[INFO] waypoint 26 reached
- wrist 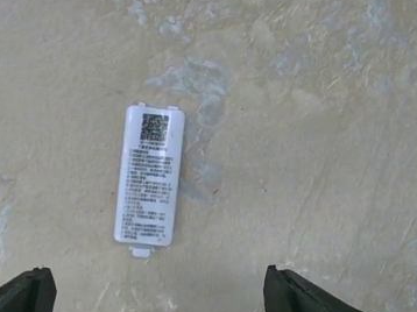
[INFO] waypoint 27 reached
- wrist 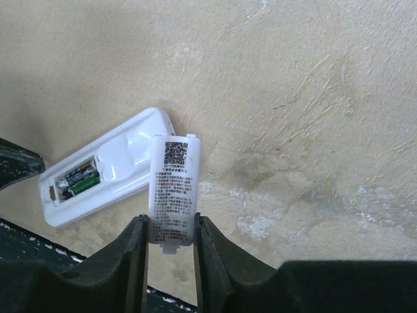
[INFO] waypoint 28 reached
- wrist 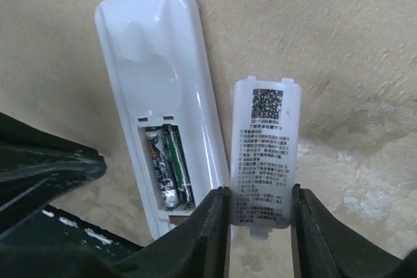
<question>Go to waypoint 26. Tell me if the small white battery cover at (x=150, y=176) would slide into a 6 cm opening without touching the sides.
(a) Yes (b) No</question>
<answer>(a)</answer>
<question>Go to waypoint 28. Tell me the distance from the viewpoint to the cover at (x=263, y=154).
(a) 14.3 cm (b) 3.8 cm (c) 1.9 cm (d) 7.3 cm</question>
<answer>(a)</answer>
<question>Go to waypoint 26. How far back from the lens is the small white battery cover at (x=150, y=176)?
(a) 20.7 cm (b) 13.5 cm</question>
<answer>(a)</answer>
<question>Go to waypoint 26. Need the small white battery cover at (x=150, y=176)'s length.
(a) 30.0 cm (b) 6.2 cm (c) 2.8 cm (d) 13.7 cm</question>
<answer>(b)</answer>
